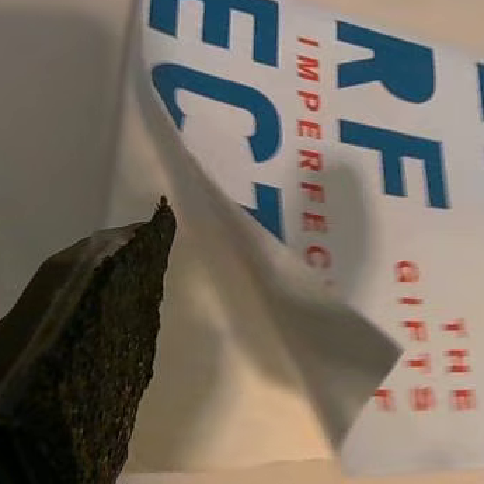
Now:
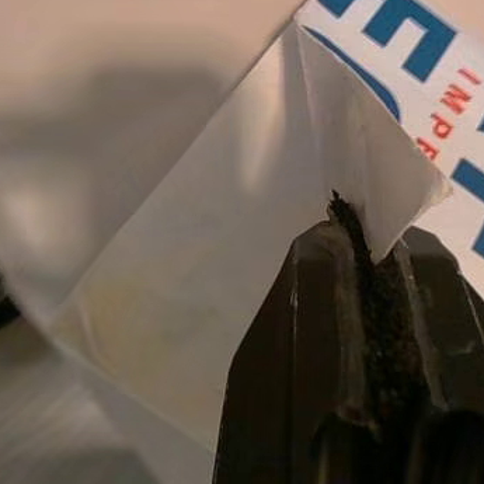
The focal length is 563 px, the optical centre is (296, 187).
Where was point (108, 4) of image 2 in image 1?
out of view
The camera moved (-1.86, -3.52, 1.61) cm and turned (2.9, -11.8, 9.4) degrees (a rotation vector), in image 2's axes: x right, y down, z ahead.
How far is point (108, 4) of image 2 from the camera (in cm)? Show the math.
In image 1: out of view, so can't triangulate
Estimated depth: about 15.4 cm
